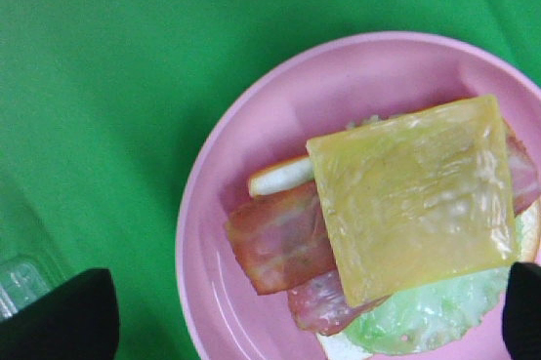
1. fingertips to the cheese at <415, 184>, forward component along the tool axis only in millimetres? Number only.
102
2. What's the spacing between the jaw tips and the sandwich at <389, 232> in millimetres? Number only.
107
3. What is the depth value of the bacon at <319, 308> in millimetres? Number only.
234
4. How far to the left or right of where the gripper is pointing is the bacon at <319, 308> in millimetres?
right 6
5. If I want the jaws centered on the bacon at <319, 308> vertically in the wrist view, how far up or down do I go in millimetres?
down 72
